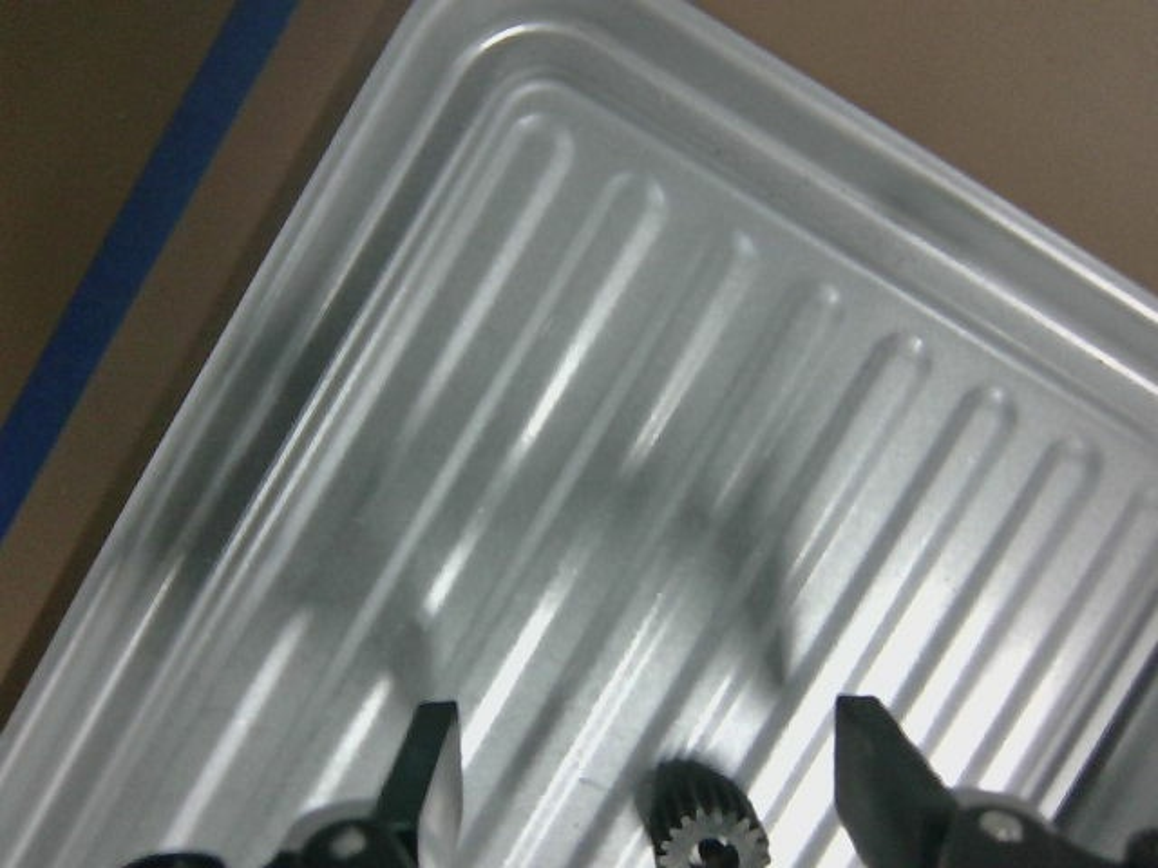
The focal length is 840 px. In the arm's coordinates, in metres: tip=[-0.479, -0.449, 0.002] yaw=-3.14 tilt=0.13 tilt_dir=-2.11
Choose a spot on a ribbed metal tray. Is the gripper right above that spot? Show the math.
Ribbed metal tray: at (637, 415)
Going straight down, the gripper lands at: (641, 728)
Error right in the picture ≈ 0.000 m
Error up in the picture ≈ 0.061 m
Picture right, in the arm's axes = (cos(yaw), sin(yaw)) = (cos(-3.14), sin(-3.14)) = (-1.000, -0.002)
Picture up, in the arm's axes = (-sin(yaw), cos(yaw)) = (0.002, -1.000)
Move = error right * picture right + error up * picture up = 0.000 * (-1.000, -0.002) + 0.061 * (0.002, -1.000) = (0.000, -0.061) m
Target = tip + move = (-0.479, -0.449) + (0.000, -0.061) = (-0.479, -0.510) m
Length of the move = sqrt(0.000^2 + (-0.061)^2) = 0.061 m
Lined up (within 0.02 m)? 0.061 >= 0.02, so no
